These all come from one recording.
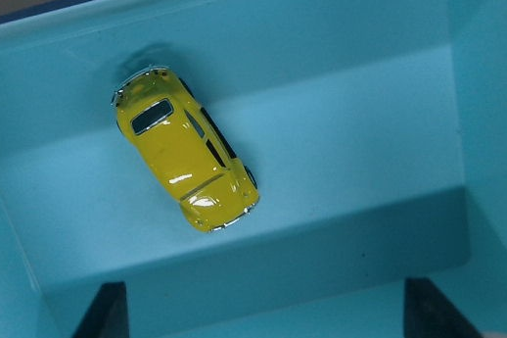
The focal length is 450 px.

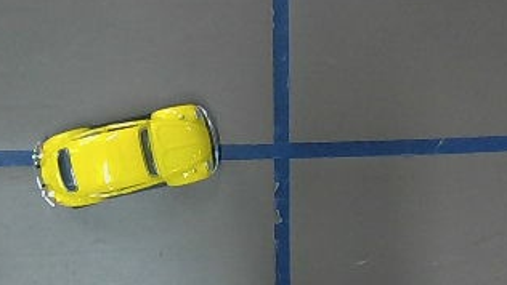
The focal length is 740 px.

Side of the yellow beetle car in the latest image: left.
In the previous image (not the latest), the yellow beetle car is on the left.
